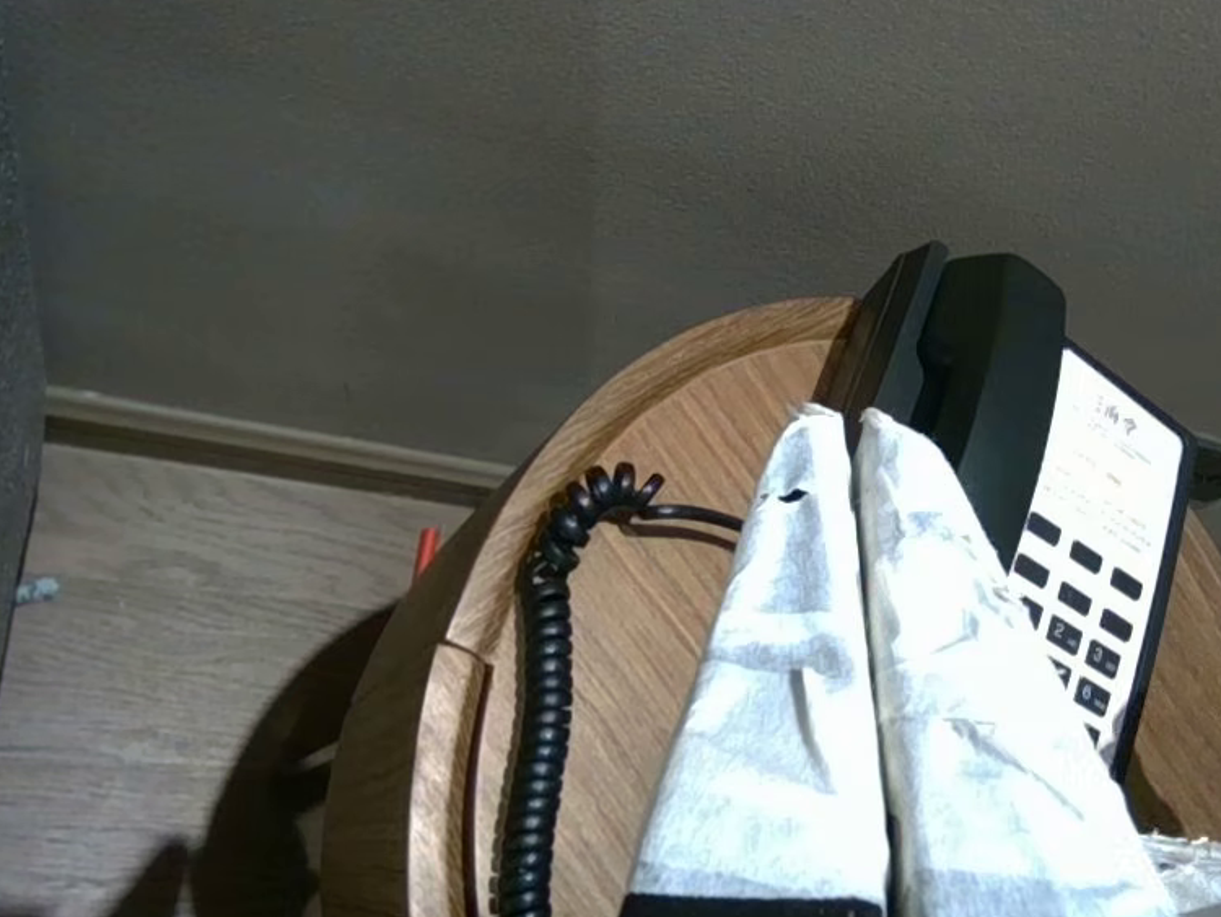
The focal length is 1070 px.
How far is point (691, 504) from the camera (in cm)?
37.8
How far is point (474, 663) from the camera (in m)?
0.322
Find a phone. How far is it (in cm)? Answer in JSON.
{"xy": [961, 360], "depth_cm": 36.1}
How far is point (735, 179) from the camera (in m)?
0.519
